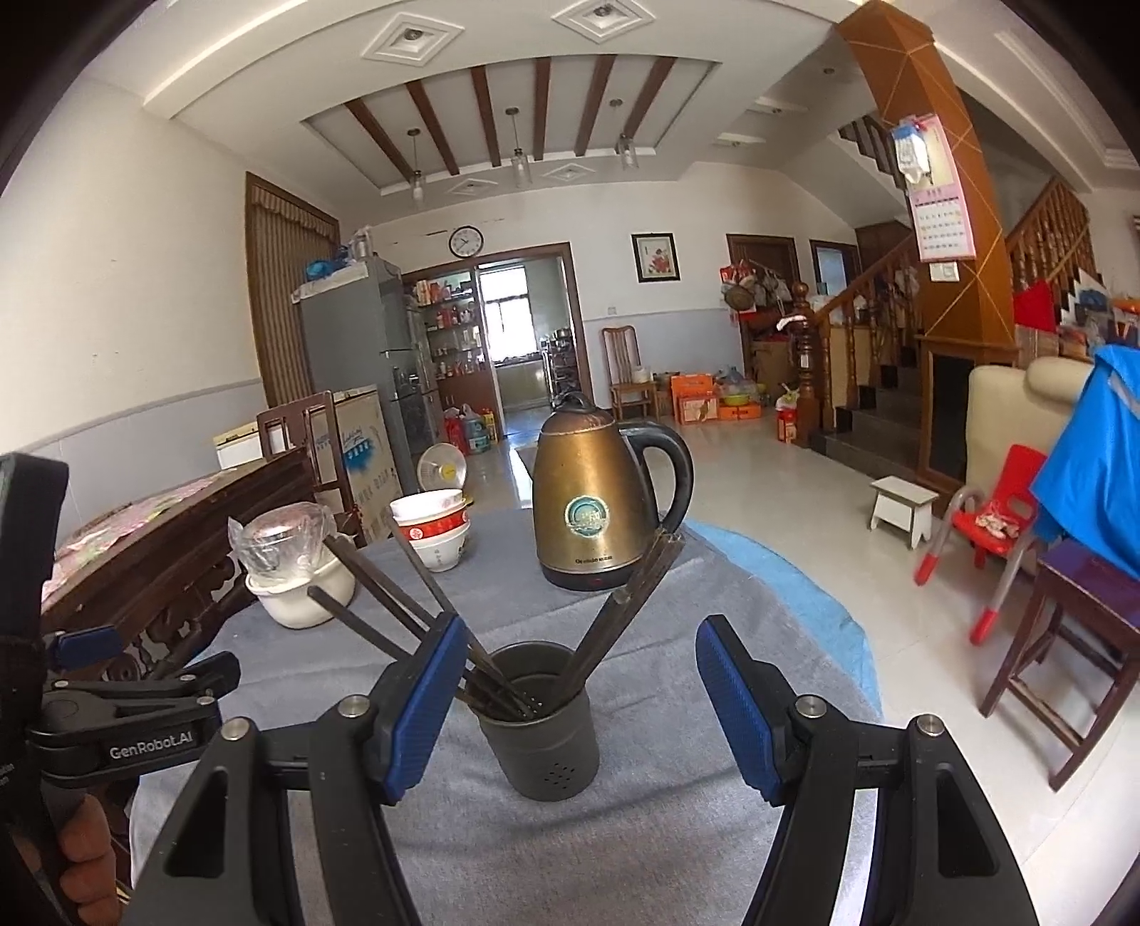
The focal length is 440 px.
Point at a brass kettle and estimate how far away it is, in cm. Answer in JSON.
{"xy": [596, 506], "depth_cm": 51.4}
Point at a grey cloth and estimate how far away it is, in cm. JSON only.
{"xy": [667, 837], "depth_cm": 22.3}
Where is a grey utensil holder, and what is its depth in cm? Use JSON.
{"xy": [548, 757], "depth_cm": 24.8}
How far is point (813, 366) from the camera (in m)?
2.755
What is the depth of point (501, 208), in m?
3.889
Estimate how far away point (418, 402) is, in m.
3.301
